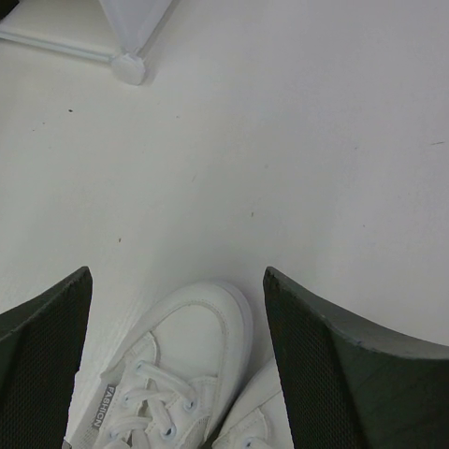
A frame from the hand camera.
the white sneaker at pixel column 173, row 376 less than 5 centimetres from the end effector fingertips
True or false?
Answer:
False.
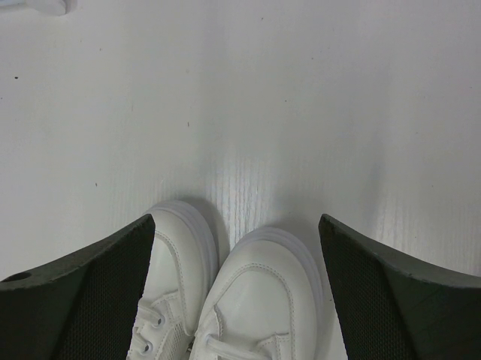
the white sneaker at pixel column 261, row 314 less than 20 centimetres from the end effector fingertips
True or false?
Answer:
True.
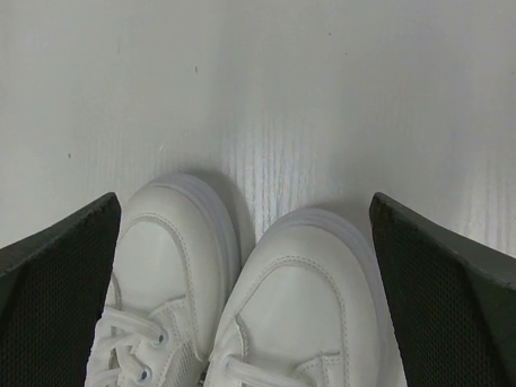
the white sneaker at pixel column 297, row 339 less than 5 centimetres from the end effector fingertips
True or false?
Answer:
False.
